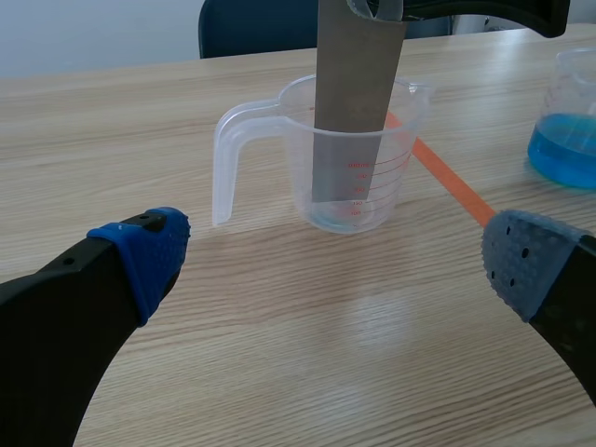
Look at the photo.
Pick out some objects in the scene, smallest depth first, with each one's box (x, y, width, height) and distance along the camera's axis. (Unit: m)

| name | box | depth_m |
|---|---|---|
| knife with black handle | [312, 0, 258, 202] | 0.192 |
| clear plastic measuring cup | [212, 76, 221, 158] | 0.230 |
| beaker with blue liquid | [528, 48, 68, 141] | 0.292 |
| orange strip | [386, 113, 109, 114] | 0.309 |
| dark blue chair | [198, 0, 253, 59] | 0.626 |

